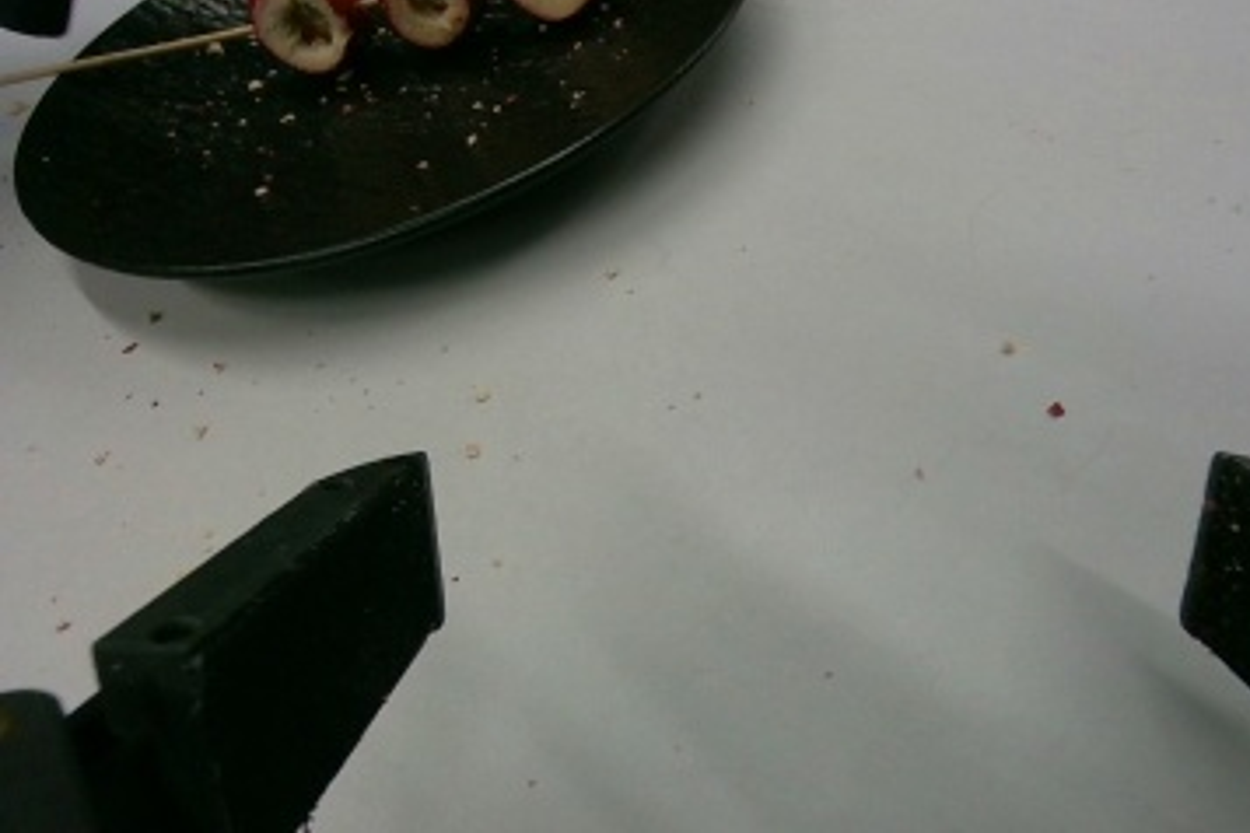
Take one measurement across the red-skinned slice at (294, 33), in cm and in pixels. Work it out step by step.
Physical span ~ 2.5 cm
Opposite edges: (257, 33), (351, 33)
Span in the image = 351 - 257 = 94 px
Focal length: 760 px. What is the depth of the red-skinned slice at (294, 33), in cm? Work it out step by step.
Distance = focal length * physical span / span in the image = 760 * 2.5 / 94 = 20.2 cm
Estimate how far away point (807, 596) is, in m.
0.119
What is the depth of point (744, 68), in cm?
20.9
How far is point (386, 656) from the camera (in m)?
0.077
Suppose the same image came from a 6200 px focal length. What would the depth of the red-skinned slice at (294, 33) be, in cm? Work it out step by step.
Distance = focal length * physical span / span in the image = 6200 * 2.5 / 94 = 164.9 cm
